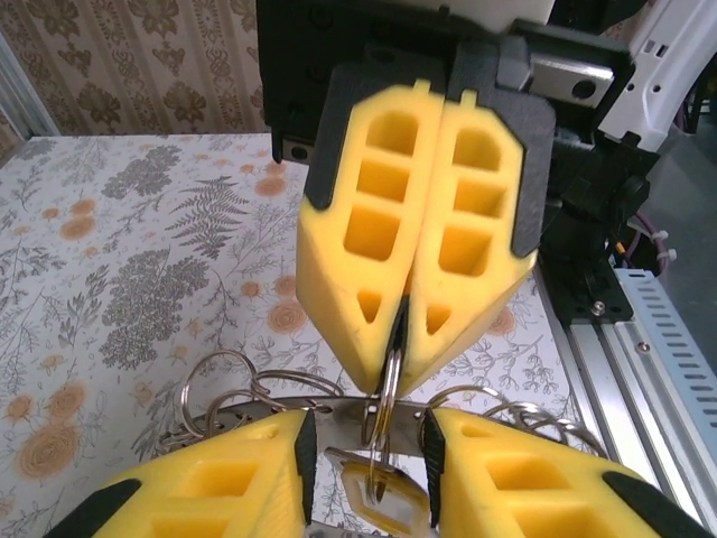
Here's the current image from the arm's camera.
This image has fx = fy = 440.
pixel (240, 156) / pixel (61, 155) distance (meters)	0.27
pixel (428, 182) / pixel (117, 299) distance (meters)	0.45
pixel (177, 491) / pixel (517, 447) distance (meters)	0.05
